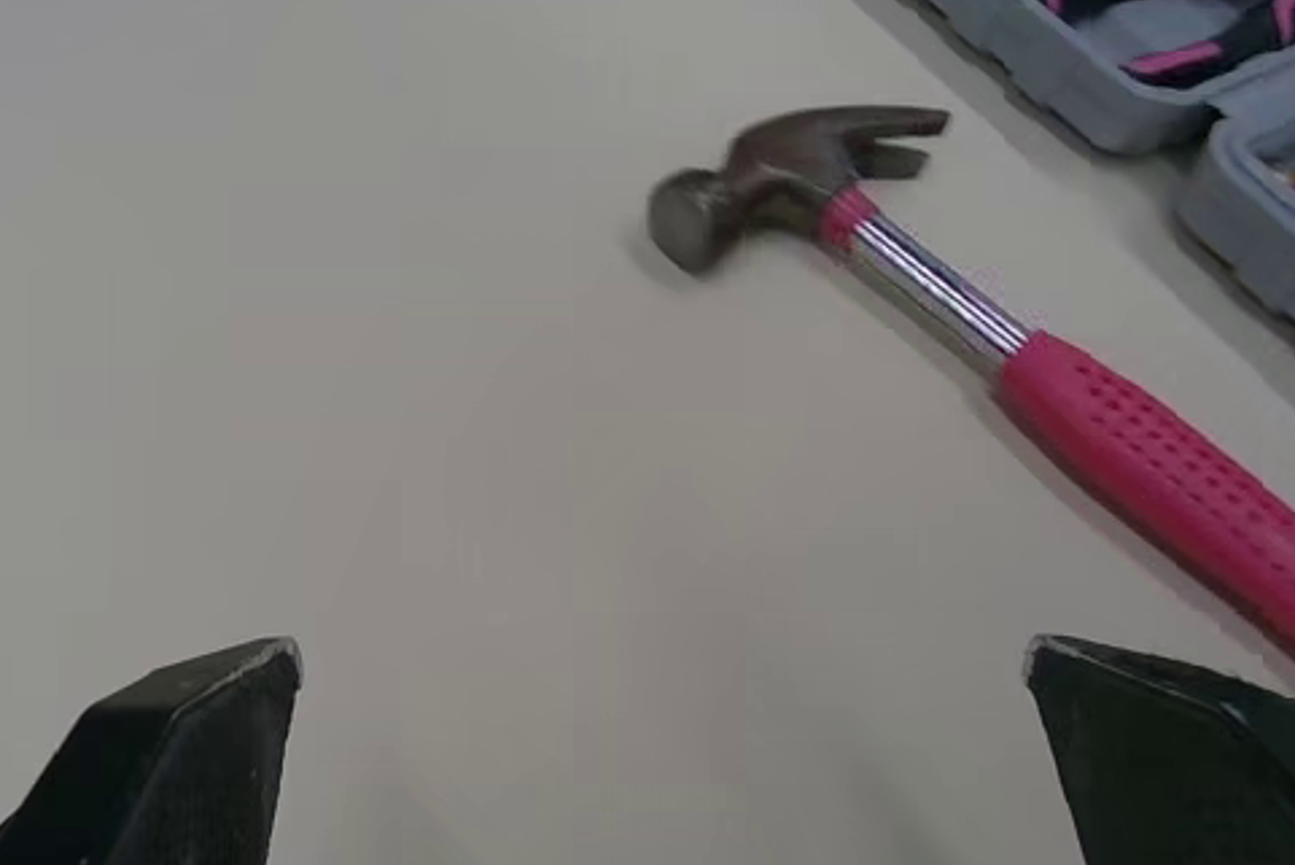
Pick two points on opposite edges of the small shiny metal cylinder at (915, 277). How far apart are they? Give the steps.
Actual span ~ 4.4 cm
Endpoints: (852, 229), (1014, 354)
Span in the image = sqrt((1014 - 852)**2 + (354 - 229)**2) = 205 px
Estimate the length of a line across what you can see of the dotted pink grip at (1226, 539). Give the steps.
Actual span ~ 2.0 cm
Endpoints: (1198, 573), (1268, 490)
Span in the image = sqrt((1268 - 1198)**2 + (573 - 490)**2) = 109 px
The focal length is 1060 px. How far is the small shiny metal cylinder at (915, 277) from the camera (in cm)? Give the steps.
Depth = focal length * actual span / span in the image = 1060 * 4.4 / 205 = 22.8 cm
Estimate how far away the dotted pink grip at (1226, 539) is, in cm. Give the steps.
Depth = focal length * actual span / span in the image = 1060 * 2.0 / 109 = 19.4 cm
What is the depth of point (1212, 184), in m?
0.241
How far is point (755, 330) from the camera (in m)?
0.224
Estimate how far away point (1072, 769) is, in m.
0.093
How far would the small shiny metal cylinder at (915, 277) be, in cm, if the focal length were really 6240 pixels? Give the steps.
Depth = focal length * actual span / span in the image = 6240 * 4.4 / 205 = 133.9 cm
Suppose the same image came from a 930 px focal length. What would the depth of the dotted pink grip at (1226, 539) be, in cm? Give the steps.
Depth = focal length * actual span / span in the image = 930 * 2.0 / 109 = 17.1 cm
